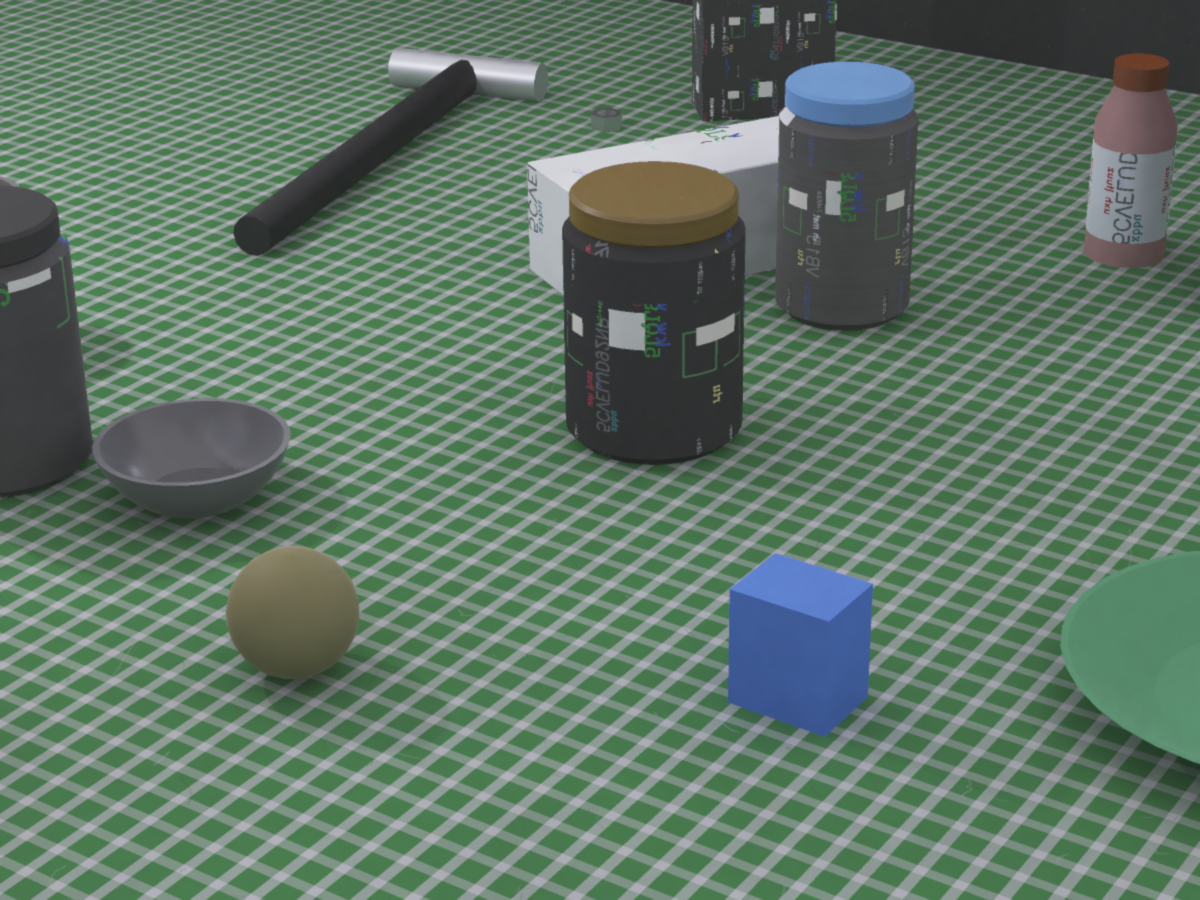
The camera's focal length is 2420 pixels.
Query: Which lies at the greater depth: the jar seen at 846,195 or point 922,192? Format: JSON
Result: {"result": "point 922,192"}
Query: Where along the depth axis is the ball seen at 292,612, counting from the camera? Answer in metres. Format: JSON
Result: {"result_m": 0.98}
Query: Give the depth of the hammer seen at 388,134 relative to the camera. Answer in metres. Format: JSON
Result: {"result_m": 1.56}
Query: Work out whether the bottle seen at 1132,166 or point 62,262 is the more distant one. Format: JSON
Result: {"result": "bottle seen at 1132,166"}
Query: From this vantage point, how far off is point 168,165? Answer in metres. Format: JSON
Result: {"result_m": 1.57}
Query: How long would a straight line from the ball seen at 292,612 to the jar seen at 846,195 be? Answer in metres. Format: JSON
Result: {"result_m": 0.44}
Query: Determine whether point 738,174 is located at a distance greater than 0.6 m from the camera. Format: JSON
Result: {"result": true}
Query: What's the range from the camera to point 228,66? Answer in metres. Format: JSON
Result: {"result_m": 1.76}
